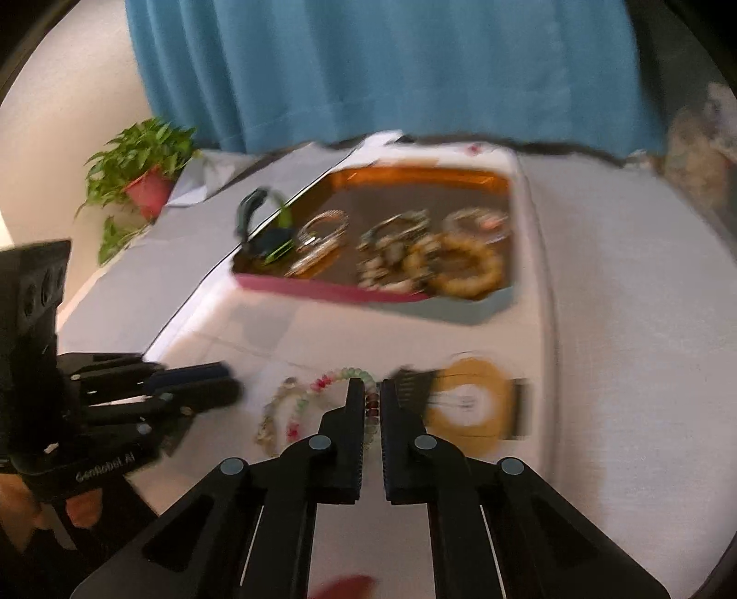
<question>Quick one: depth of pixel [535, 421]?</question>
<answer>4.5 in</answer>
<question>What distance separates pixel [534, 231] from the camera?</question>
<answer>8.7 in</answer>
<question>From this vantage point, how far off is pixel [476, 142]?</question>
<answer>18.3 in</answer>
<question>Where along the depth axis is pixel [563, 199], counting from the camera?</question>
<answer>10.2 in</answer>
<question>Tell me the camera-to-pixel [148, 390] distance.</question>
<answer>4.8 in</answer>
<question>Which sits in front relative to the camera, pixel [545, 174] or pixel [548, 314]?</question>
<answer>Pixel [548, 314]</answer>
